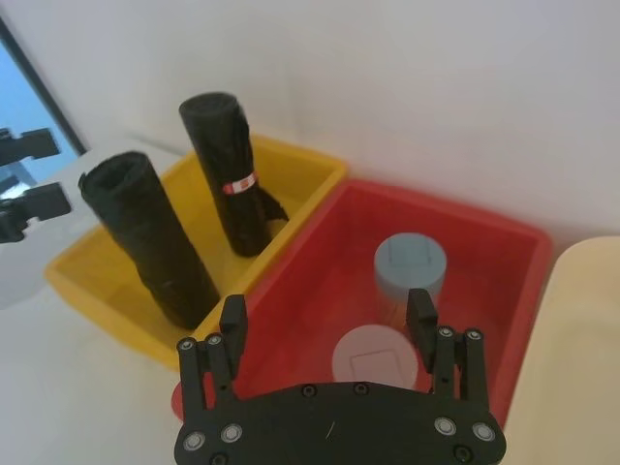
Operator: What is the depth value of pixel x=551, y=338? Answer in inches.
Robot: From where the picture was taken, pixel x=551, y=338 is about 11.7 in away.
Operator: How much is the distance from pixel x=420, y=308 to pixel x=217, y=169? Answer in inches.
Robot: The vector from pixel x=420, y=308 to pixel x=217, y=169 has a length of 8.6 in.
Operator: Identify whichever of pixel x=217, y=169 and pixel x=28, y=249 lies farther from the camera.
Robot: When pixel x=217, y=169 and pixel x=28, y=249 are compared by camera distance, the farther is pixel x=28, y=249.
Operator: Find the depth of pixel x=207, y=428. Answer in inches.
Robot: In this image, the depth of pixel x=207, y=428 is roughly 4.1 in.
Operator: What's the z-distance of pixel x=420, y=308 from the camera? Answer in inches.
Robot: The distance from the camera to pixel x=420, y=308 is 6.3 in.
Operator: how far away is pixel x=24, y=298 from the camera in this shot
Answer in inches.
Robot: The camera sees pixel x=24, y=298 at a depth of 15.4 in.
